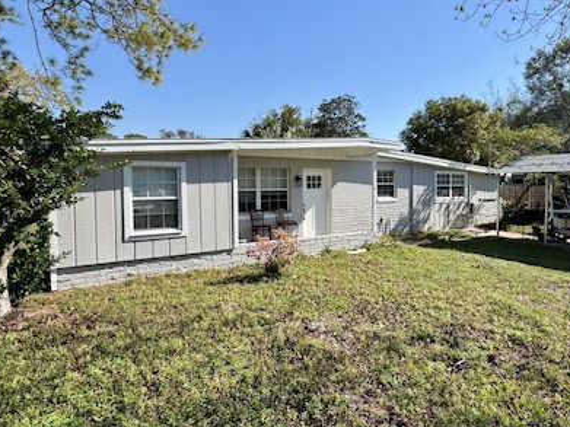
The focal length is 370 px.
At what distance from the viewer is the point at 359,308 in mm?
5281

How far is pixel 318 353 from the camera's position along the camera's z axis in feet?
13.1

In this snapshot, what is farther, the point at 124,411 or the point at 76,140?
the point at 76,140

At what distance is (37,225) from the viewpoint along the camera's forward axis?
5.38 metres

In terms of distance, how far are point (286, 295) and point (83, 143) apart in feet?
11.7

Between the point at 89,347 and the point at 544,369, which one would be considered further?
the point at 89,347

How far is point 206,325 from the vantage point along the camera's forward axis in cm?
487

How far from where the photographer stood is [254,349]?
13.7 ft

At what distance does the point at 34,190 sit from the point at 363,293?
4.67m

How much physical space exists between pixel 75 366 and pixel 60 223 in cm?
351

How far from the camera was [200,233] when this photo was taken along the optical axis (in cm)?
788

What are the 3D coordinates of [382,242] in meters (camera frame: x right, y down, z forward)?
(2.91, 0.83, 10.46)

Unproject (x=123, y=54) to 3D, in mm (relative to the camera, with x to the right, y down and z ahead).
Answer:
(-3057, -3112, 7550)

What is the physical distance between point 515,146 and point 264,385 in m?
19.9

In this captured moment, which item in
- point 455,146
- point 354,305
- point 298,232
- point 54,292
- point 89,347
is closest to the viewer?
point 89,347

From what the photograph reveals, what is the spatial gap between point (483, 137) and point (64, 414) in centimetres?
1907

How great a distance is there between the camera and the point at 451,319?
15.2 ft

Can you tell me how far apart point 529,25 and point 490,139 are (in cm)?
1584

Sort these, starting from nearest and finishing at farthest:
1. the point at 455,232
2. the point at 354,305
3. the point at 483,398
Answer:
1. the point at 483,398
2. the point at 354,305
3. the point at 455,232

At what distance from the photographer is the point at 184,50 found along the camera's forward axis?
7580mm

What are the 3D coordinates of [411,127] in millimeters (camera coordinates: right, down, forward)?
(7328, -4903, 19961)

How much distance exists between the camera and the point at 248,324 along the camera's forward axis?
4864mm

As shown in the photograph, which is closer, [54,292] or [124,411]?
[124,411]
